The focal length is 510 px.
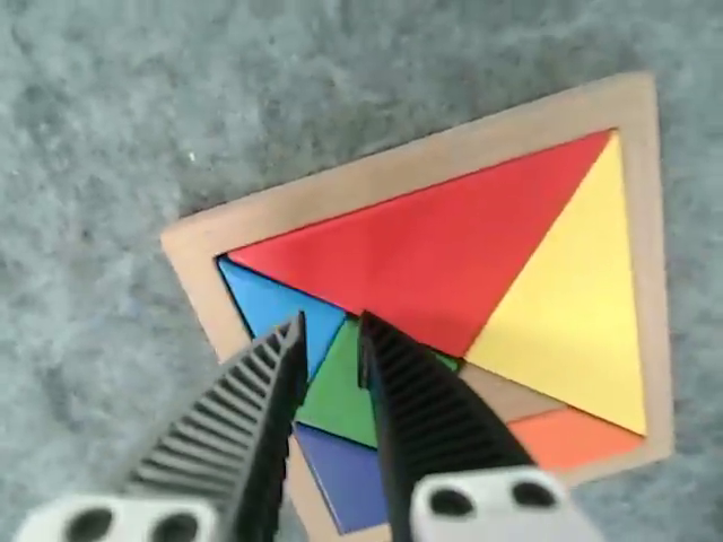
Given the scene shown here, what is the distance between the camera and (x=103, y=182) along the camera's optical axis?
118mm

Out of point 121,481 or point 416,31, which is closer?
point 121,481

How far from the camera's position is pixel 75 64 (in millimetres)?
109

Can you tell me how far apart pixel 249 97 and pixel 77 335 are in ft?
0.249

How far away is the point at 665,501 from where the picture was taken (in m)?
0.166

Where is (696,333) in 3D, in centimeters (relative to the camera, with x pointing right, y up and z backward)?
(9.3, -1.9, -13.8)

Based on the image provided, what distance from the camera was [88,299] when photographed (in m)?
0.129

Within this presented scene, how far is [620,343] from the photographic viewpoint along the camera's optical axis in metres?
0.133

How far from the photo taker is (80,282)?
127mm

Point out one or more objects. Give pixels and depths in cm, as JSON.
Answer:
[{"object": "square wooden tray", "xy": [407, 176], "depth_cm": 11.4}, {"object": "large red triangle", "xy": [442, 254], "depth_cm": 12.1}, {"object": "green square", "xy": [339, 396], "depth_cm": 13.5}, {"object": "purple triangle", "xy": [339, 480], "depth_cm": 14.8}, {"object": "small blue triangle", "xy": [276, 311], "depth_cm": 12.6}, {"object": "large yellow triangle", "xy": [577, 306], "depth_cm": 12.8}]

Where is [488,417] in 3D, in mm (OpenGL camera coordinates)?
(24, -27, -91)

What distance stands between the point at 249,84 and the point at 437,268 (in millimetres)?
60

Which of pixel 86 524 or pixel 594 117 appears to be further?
pixel 594 117

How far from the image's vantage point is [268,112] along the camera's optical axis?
0.114 m

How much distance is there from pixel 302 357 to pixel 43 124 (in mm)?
76

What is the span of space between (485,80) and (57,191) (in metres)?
0.100

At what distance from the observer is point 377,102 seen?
11.5 cm

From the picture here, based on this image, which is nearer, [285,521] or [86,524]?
[86,524]
